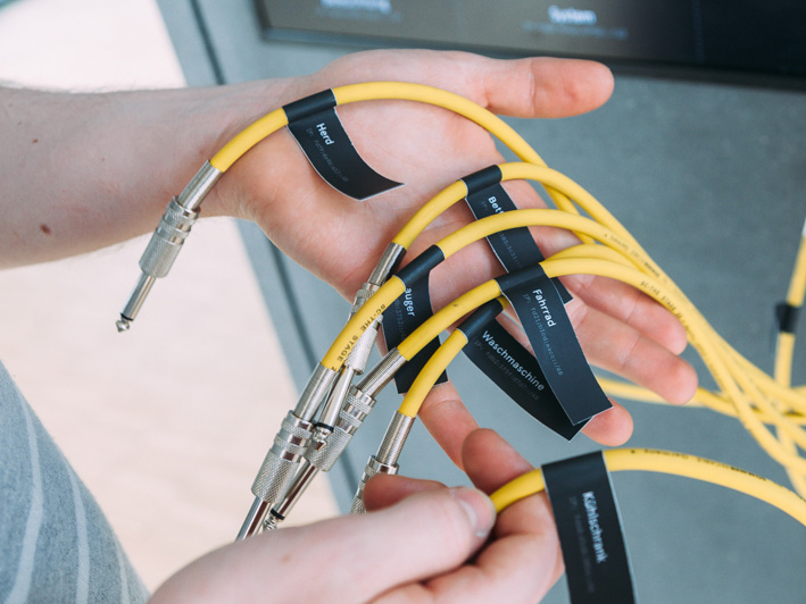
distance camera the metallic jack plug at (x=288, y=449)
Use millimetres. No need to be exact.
445 mm
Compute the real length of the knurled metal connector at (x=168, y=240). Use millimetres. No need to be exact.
67 mm
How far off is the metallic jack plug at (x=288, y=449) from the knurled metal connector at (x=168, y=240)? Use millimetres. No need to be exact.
93 mm
